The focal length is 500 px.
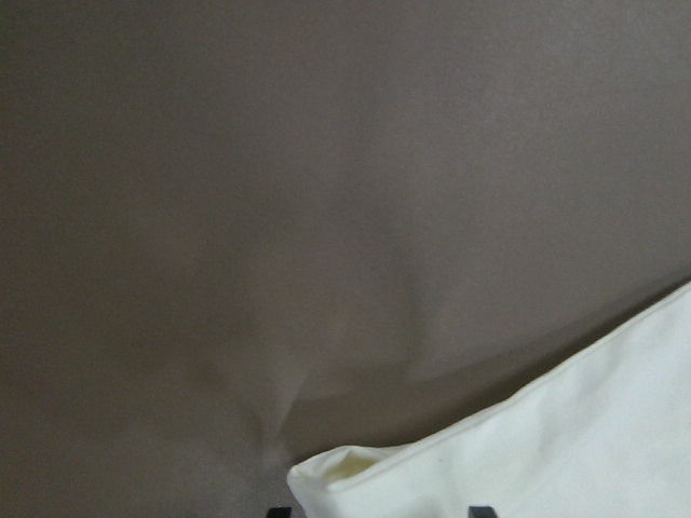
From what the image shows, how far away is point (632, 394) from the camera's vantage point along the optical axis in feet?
0.68

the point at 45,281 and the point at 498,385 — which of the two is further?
the point at 498,385

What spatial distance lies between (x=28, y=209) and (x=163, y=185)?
3.9 cm

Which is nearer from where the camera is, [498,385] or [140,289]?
[140,289]

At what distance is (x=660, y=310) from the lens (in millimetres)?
208

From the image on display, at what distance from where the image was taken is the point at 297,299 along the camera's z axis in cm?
17.0

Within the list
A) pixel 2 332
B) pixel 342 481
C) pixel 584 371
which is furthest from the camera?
pixel 584 371

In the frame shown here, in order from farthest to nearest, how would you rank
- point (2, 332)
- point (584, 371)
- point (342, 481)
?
point (584, 371), point (342, 481), point (2, 332)

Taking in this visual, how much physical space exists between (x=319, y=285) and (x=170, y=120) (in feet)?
0.23

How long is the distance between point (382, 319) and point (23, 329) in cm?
11.3

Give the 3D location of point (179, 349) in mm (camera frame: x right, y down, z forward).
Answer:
(-54, 28, 162)

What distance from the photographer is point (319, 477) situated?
0.572ft

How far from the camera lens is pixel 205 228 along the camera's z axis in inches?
6.35

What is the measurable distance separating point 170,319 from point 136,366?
18 millimetres

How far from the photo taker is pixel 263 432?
17.1 cm

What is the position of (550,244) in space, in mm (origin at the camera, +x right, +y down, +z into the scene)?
(78, -7, 192)

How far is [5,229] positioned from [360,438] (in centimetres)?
13.2

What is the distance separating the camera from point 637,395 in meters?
0.21

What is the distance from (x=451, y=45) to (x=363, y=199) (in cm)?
6.3

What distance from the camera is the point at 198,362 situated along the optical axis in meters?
0.16

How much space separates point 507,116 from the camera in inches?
7.25

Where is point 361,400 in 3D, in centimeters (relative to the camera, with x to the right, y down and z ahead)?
(0.5, 4.9, 17.8)

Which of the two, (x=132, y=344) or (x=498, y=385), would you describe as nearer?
(x=132, y=344)
